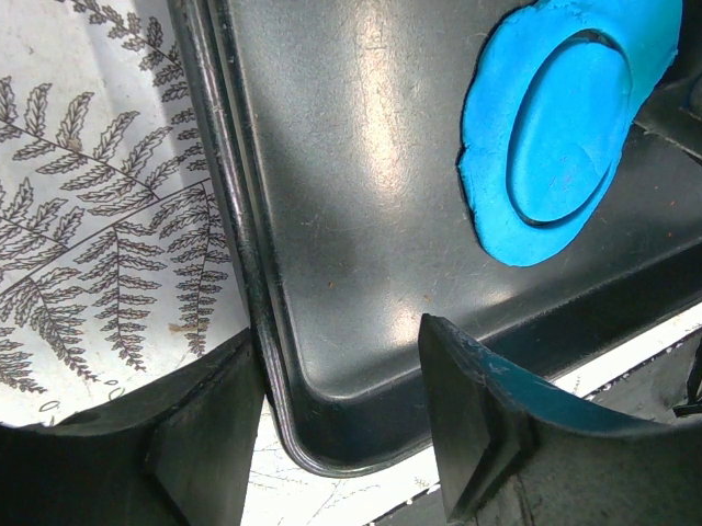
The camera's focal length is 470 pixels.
1. Could you check if pixel 189,101 is closer to the camera than 20 cm?
A. Yes B. No
A
2. How far is pixel 678,71 beyond pixel 150,329 as seen from the camera?
A. 6.0 cm B. 20.8 cm C. 11.2 cm
A
3. How much distance separates the camera from pixel 287,438?
A. 15.5 cm B. 7.3 cm C. 3.5 cm D. 1.6 cm
A
4. Tell me the distance between the camera and pixel 182,382.
A. 58.4 cm B. 31.1 cm C. 8.8 cm D. 16.6 cm
C
5. Need depth of pixel 169,429 from the camera.
A. 10.3 cm B. 21.6 cm C. 7.1 cm D. 14.9 cm
C
6. Guess how far pixel 329,339 is from the lens.
A. 16.6 cm B. 35.3 cm C. 11.3 cm D. 24.2 cm
A
7. Estimate how far pixel 329,339 lies from pixel 182,382 in the physical scene.
A. 8.1 cm B. 4.0 cm C. 0.9 cm D. 1.9 cm
A
